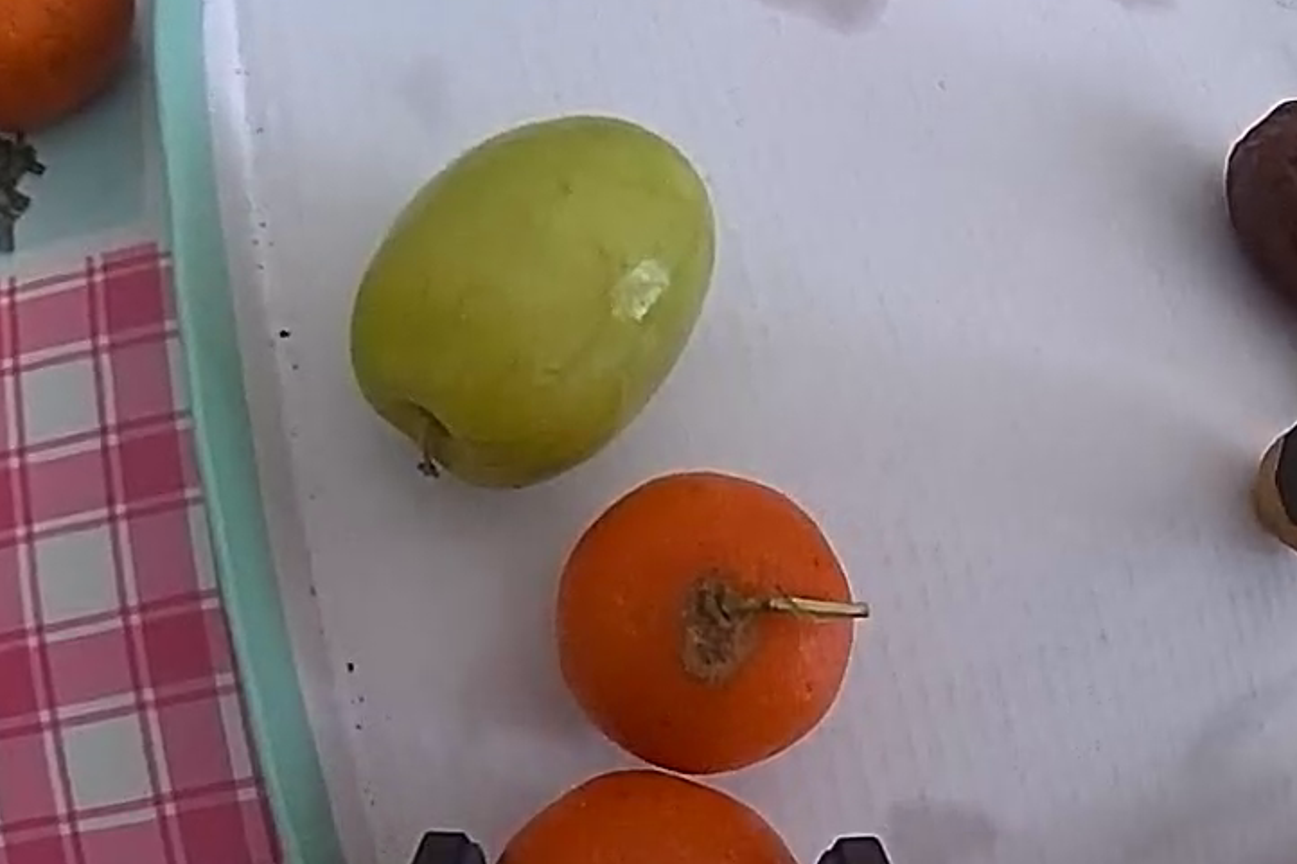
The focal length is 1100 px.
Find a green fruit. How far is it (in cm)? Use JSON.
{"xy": [532, 293], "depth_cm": 11.5}
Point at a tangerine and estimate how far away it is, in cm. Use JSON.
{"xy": [35, 9], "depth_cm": 12.5}
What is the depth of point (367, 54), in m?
0.156
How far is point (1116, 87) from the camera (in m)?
0.183
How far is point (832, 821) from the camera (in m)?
0.146
